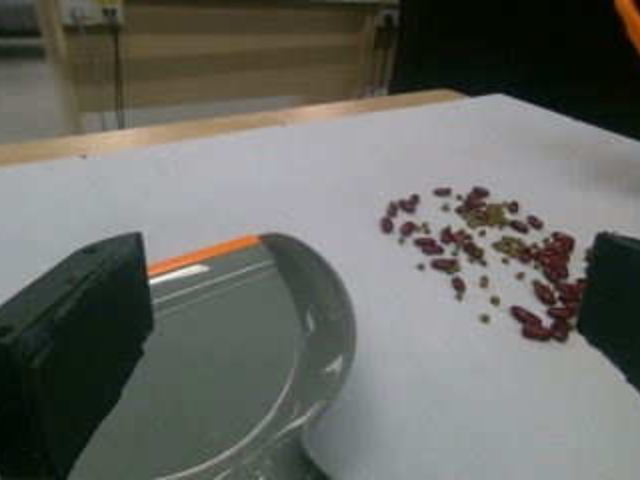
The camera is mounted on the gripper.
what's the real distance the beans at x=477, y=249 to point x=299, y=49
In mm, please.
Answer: 1526 mm.
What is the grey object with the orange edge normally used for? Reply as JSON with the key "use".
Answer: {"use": "collecting swept-up dirt and debris"}
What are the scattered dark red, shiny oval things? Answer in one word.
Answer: Beans
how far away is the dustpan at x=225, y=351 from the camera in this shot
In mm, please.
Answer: 206 mm.
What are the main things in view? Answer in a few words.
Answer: Dustpan, red and green beans, white-topped table, gripper fingers
